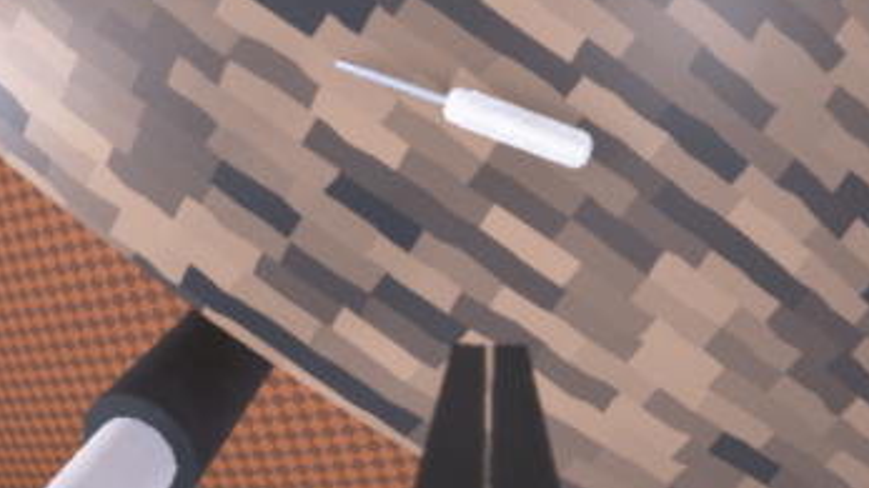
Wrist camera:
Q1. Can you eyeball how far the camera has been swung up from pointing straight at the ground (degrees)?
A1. Approx. 18 deg.

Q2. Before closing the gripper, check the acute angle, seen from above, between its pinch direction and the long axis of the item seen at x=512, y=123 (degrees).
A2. Approx. 19 deg.

